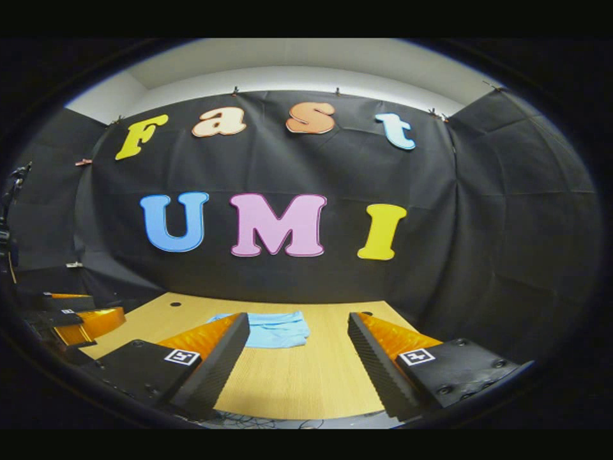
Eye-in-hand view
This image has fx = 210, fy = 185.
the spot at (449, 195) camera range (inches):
32.0
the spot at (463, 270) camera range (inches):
29.9
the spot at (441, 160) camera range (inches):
31.6
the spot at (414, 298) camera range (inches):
33.8
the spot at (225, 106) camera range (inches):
27.7
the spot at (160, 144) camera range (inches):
25.9
